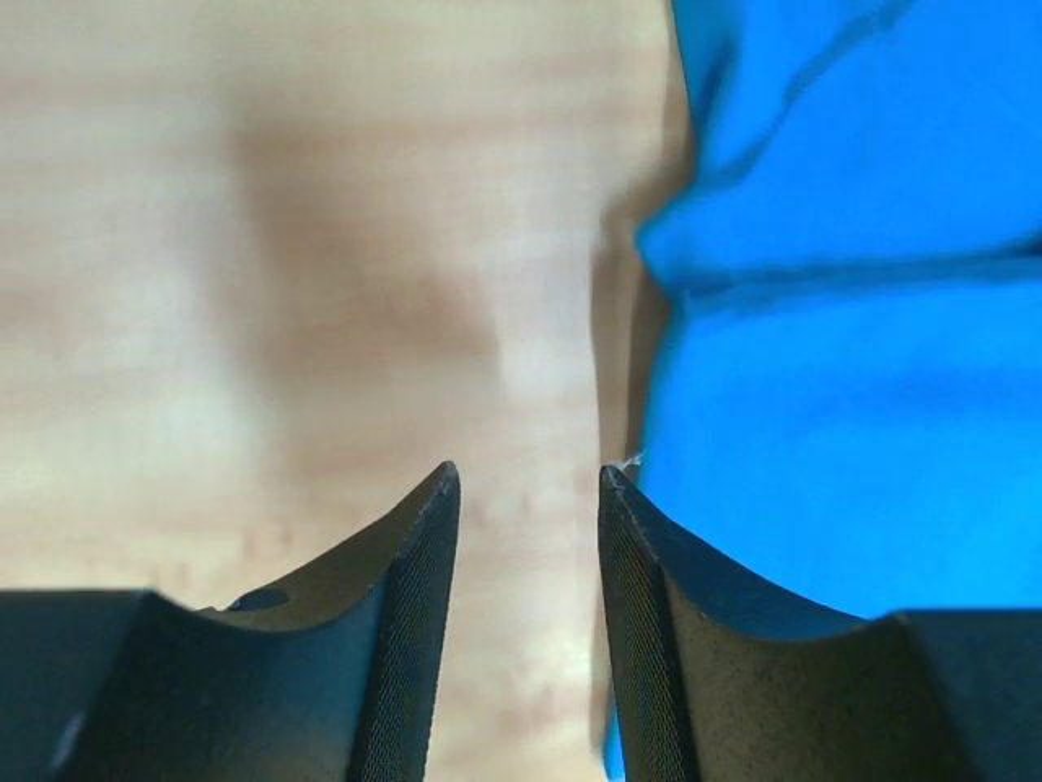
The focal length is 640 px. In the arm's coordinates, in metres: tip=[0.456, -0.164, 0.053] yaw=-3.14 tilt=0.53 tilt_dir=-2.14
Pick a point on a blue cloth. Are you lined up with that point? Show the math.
Blue cloth: at (844, 422)
Where the gripper would land: (487, 413)
Offset right in the picture ≈ 0.114 m
Offset up in the picture ≈ -0.011 m
Picture right, in the arm's axes = (cos(yaw), sin(yaw)) = (cos(-3.14), sin(-3.14)) = (-1.000, -0.002)
Picture up, in the arm's axes = (-sin(yaw), cos(yaw)) = (0.002, -1.000)
Move = offset right · picture right + offset up · picture up = 0.114 · (-1.000, -0.002) + (-0.011) · (0.002, -1.000) = (-0.114, 0.011) m
Goal = tip + move = (0.456, -0.164) + (-0.114, 0.011) = (0.342, -0.153) m
Length of the move = √((-0.114)² + 0.011²) = 0.115 m
Lined up (within 0.02 m)? 0.115 ≥ 0.02, so no
